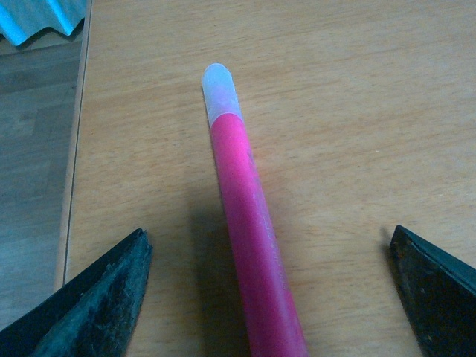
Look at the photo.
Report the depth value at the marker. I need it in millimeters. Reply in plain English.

Maybe 82 millimetres.

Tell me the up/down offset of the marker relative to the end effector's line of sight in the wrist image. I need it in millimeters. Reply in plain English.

Offset is 8 millimetres down.

